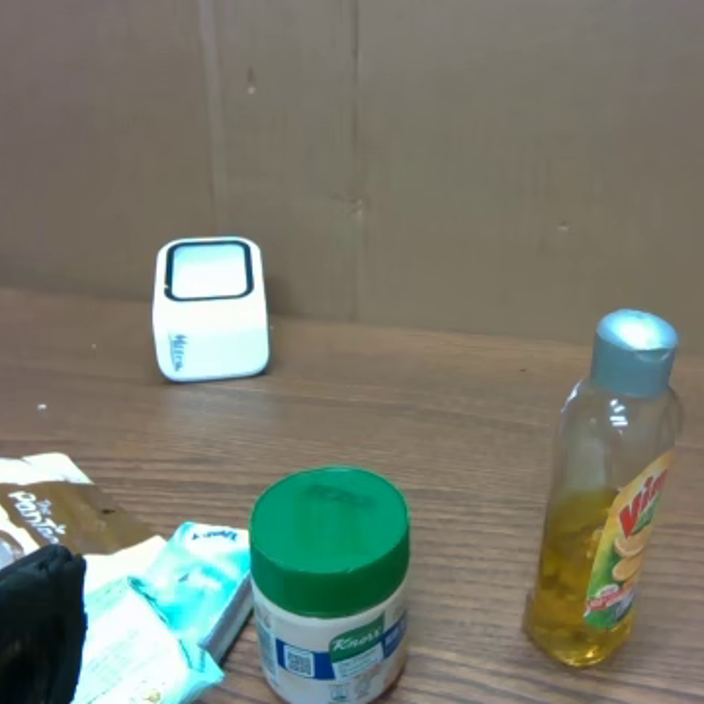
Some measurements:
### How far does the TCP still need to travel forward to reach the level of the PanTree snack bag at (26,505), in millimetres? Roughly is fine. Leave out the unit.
203

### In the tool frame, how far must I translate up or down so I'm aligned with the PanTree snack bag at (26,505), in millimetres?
down: 148

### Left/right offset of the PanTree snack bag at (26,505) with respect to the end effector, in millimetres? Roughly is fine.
left: 215

